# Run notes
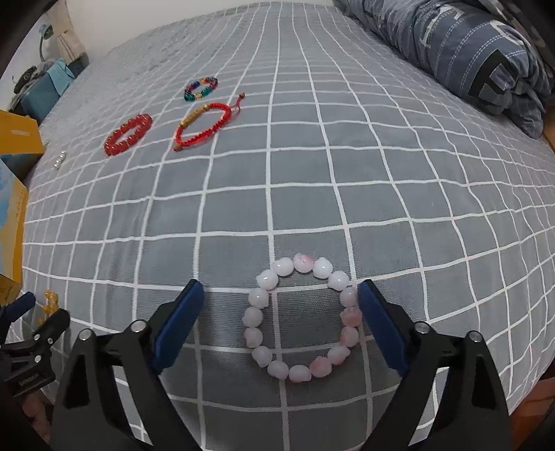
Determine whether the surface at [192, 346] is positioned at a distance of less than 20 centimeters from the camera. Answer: Yes.
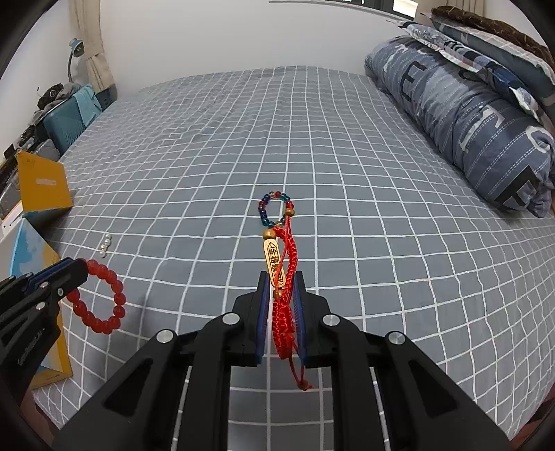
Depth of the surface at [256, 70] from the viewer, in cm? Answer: ~78.9 centimeters.
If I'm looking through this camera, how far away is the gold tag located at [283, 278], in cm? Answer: ~11.0 centimeters.
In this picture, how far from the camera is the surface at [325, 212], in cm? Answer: ~30.3 centimeters.
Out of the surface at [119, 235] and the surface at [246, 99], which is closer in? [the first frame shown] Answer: The surface at [119, 235].
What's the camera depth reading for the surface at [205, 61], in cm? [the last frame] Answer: ~76.6 centimeters.
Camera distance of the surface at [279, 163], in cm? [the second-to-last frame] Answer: ~16.2 centimeters.
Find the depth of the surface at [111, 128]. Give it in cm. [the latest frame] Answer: ~61.4 centimeters.
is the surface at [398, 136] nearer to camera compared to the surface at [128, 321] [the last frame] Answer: No.
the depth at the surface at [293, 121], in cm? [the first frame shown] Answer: ~18.7 centimeters.
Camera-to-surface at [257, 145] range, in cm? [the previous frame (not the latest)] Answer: ~17.2 centimeters.
